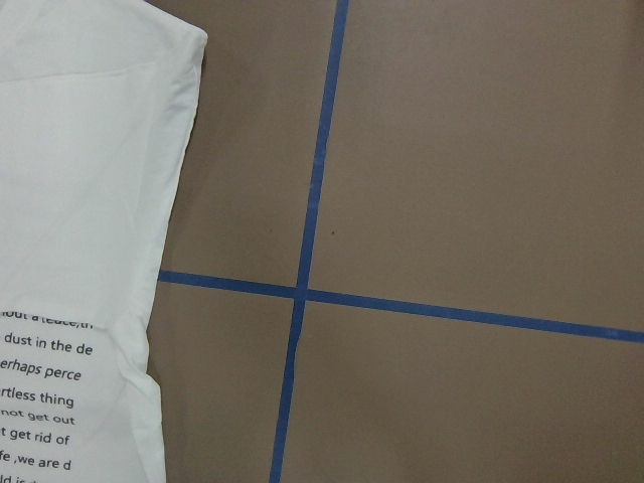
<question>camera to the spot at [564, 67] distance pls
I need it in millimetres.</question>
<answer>397 millimetres</answer>
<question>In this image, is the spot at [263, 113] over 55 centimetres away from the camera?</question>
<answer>no</answer>
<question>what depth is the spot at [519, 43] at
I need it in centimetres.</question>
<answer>39.5 centimetres</answer>
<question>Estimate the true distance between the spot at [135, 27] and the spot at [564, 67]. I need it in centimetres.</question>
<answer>36.5 centimetres</answer>
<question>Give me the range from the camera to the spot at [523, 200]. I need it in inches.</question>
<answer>15.9 inches</answer>
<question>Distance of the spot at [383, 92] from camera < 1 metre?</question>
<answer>yes</answer>
